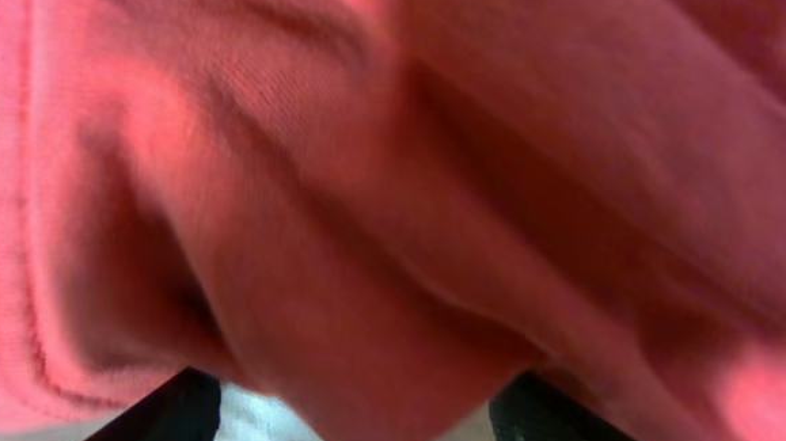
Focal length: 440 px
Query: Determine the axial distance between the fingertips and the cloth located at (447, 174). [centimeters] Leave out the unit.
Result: 0.9
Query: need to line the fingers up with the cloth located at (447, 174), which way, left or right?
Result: right
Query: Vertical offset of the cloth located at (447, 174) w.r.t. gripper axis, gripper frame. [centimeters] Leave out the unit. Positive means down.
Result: -4.5
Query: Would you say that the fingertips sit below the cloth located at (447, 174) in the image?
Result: yes
